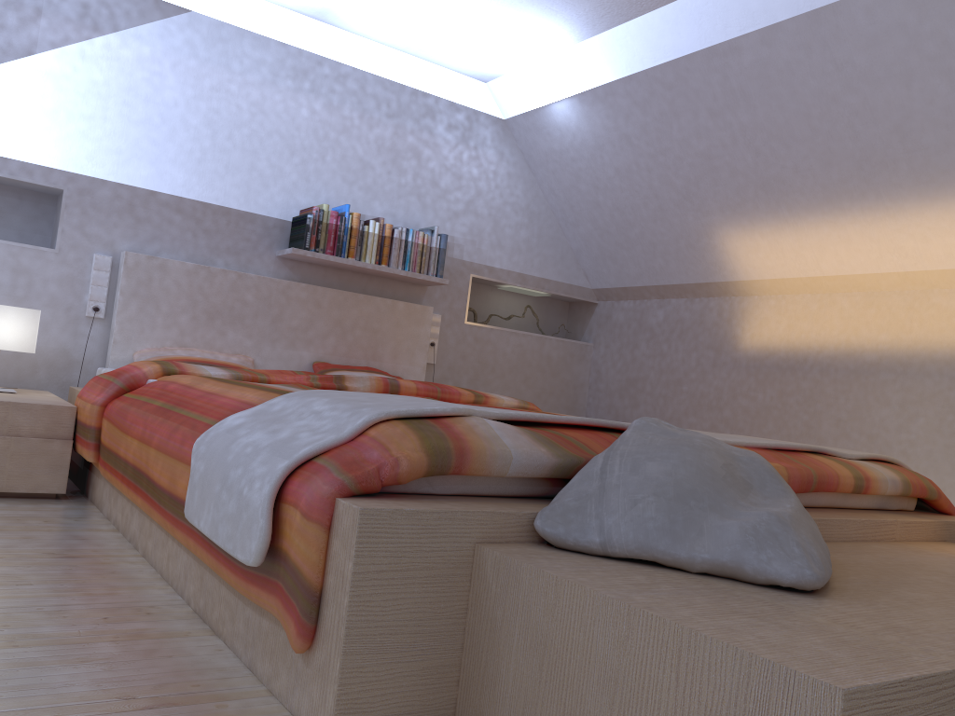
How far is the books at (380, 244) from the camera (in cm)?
445.0
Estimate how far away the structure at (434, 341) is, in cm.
478.1
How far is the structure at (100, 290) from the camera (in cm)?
378.9
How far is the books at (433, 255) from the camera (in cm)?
462.2
